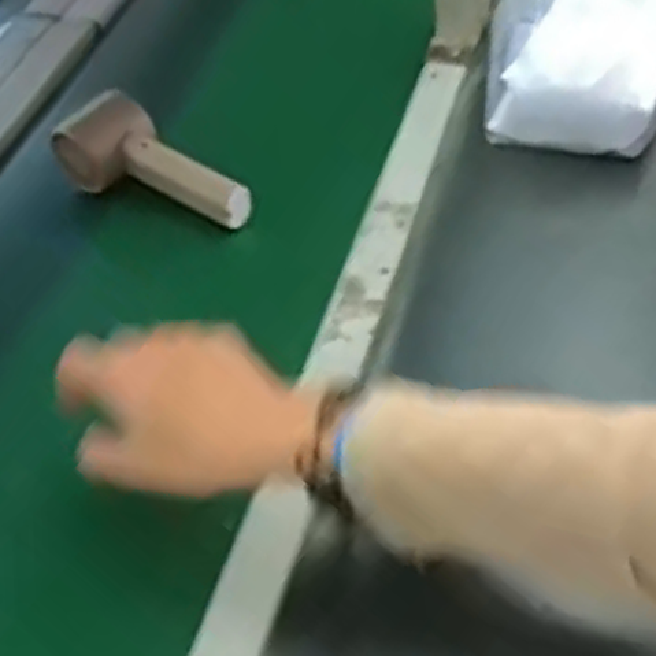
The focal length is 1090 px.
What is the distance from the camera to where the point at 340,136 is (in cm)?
94.0

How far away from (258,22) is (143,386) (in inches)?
21.20

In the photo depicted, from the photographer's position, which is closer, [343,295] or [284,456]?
[284,456]

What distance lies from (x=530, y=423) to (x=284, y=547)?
15.6cm

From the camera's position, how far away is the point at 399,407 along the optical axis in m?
0.48

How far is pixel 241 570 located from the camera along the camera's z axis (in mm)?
547

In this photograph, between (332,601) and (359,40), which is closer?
(332,601)

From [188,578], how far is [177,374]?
0.378 ft

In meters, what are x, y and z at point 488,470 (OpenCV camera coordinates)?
(0.066, 0.059, 0.450)

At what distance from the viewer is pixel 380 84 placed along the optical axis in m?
0.96

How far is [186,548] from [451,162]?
1.189 ft

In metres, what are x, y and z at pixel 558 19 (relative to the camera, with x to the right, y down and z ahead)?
(0.154, -0.206, 0.734)

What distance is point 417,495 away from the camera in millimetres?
467

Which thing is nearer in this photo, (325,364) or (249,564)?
(249,564)

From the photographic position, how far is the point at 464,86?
0.84 metres

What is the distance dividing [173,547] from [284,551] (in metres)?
0.06

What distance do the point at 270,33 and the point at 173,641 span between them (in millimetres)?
591

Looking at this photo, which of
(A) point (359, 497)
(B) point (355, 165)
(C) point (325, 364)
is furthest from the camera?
(B) point (355, 165)

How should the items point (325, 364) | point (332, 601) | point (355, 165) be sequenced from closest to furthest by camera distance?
point (332, 601) → point (325, 364) → point (355, 165)

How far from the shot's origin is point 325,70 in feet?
3.13

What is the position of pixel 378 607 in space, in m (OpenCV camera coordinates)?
(0.025, 0.138, 0.537)

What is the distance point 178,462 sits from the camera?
52.2 cm

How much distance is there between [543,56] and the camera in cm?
74.1
